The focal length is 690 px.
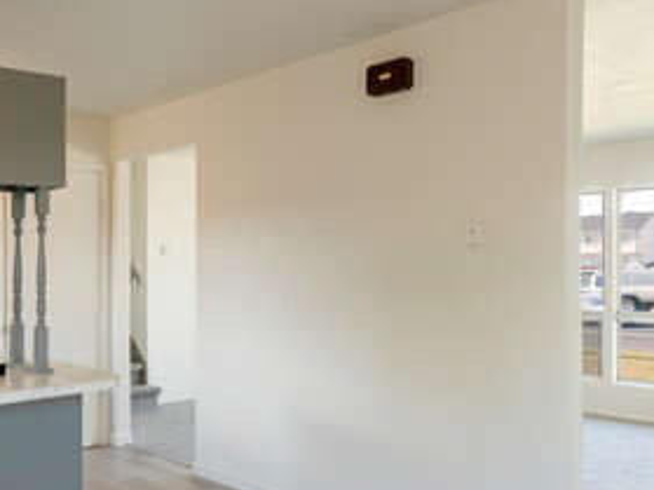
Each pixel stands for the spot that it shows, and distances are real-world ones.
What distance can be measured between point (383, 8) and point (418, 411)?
1.82 meters

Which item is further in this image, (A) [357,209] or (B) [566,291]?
(A) [357,209]

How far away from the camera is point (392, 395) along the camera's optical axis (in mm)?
3430

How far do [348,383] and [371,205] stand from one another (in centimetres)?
92

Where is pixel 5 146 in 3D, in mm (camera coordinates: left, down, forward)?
(1301, -403, 2596)

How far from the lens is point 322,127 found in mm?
3775

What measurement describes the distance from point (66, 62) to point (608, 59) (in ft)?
9.88

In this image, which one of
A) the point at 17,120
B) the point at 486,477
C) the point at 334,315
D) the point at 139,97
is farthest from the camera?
the point at 139,97

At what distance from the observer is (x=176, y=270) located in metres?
6.97

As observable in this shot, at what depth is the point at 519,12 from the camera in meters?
3.08

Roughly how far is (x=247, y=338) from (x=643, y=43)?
261cm

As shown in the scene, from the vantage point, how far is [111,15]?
301cm

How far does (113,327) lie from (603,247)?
4.49 m

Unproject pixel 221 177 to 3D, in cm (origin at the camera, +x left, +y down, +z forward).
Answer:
(69, -42, 429)

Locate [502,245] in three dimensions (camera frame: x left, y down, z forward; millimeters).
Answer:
(-693, 7, 3112)

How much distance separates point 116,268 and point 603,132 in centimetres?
425

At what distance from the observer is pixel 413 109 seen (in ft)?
11.2

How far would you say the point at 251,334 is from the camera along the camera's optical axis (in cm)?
411

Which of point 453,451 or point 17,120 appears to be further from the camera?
point 453,451

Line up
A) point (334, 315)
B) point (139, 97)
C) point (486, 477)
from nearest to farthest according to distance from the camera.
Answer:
point (486, 477), point (334, 315), point (139, 97)

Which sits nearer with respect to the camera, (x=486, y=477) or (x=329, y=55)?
(x=486, y=477)

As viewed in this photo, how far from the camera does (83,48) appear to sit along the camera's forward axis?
341 centimetres

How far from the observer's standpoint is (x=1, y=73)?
8.51 feet
